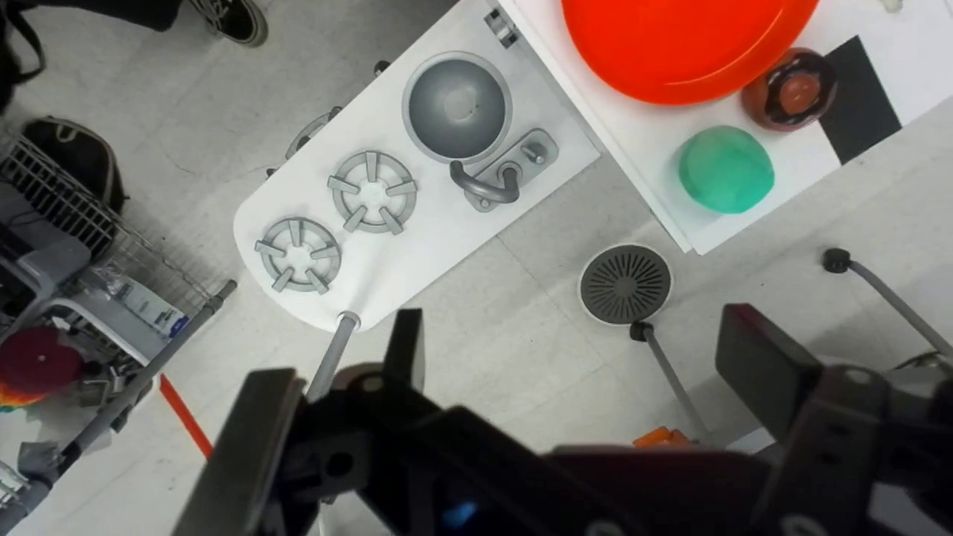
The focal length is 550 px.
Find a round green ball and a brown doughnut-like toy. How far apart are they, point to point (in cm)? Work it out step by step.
Round green ball: pixel (727, 169), depth ≈ 39.8 cm
Brown doughnut-like toy: pixel (791, 91), depth ≈ 40.0 cm
Difference across the image ≈ 7.5 cm
Depth difference = 40.0 - 39.8 = 0.2 cm
Distance = √(difference across the image² + depth difference²) = √(7.5² + 0.2²) = 7.5 cm
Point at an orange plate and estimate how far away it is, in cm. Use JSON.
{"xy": [689, 44], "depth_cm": 40.7}
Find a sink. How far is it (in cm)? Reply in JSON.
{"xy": [458, 108], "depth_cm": 82.6}
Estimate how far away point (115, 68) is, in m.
1.234
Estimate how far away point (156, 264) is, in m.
1.388
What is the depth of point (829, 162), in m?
0.447
